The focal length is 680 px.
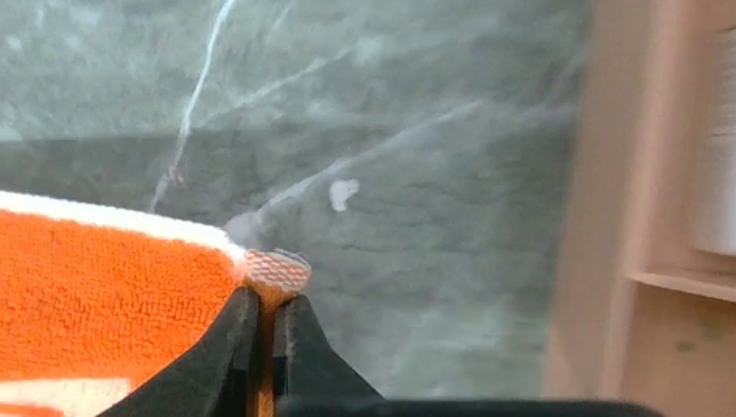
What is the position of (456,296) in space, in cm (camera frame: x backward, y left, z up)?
(-20.5, -2.6, -2.6)

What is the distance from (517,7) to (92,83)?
0.408ft

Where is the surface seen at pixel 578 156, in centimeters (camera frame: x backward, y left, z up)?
(-20.4, -6.0, 1.5)

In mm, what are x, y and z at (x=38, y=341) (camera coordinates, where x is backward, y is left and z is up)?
(-176, 90, -36)

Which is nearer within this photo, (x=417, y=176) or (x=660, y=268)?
(x=660, y=268)

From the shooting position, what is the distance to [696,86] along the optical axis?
167mm

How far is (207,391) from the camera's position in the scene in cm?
8.5

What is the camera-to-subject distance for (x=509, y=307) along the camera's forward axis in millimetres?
207

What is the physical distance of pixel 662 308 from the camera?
208mm

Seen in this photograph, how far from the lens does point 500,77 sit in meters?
0.201

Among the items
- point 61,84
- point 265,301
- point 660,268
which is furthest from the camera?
point 61,84

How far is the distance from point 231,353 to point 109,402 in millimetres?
99

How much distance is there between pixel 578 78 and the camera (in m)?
0.202

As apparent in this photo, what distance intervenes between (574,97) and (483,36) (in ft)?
0.105

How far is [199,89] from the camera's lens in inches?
7.60

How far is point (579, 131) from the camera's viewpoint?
0.203 metres

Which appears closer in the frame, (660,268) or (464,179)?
(660,268)

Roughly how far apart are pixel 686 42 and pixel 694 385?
0.105 metres

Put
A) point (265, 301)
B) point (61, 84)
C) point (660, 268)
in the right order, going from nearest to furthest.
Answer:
point (265, 301)
point (660, 268)
point (61, 84)

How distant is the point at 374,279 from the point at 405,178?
0.031m

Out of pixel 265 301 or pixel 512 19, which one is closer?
pixel 265 301

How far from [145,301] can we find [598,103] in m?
0.139

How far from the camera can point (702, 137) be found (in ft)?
0.549
